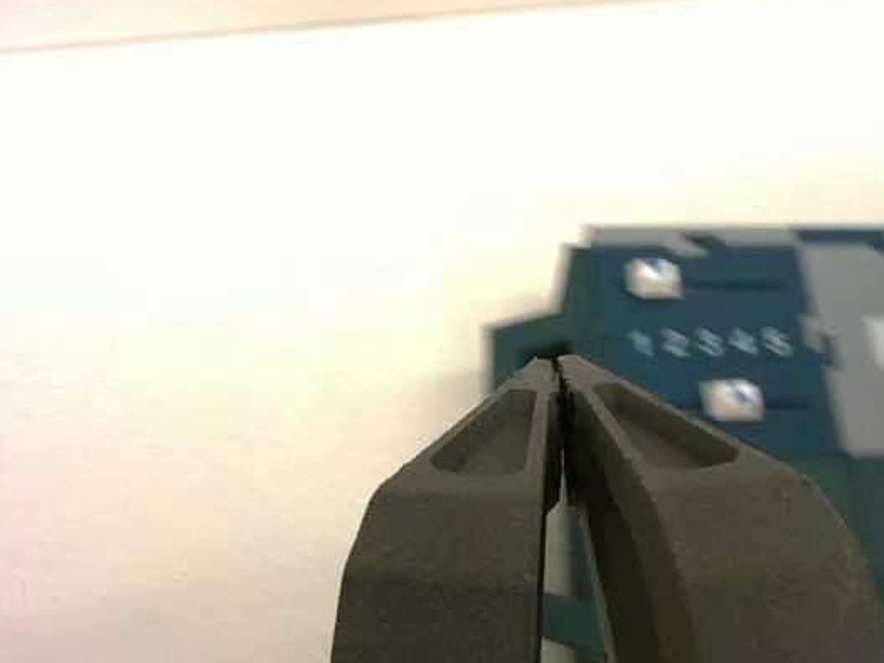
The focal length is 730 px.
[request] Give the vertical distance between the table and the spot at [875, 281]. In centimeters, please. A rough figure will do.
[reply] 9 cm
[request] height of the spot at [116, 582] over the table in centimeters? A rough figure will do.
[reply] 0 cm
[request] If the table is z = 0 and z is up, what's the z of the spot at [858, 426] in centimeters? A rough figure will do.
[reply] 9 cm
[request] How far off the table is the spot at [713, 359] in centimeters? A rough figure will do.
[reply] 9 cm
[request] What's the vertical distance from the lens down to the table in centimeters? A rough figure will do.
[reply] 38 cm
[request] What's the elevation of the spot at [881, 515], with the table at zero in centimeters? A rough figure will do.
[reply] 9 cm
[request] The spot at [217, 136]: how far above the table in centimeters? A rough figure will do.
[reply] 0 cm
